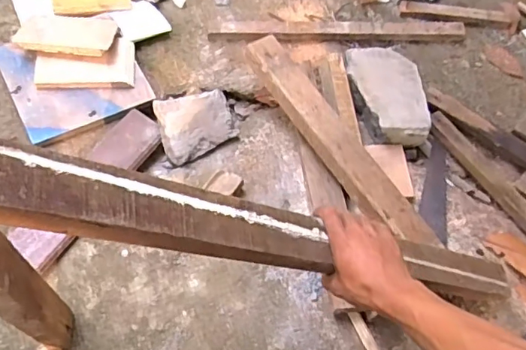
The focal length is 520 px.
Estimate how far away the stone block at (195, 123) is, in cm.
97.1
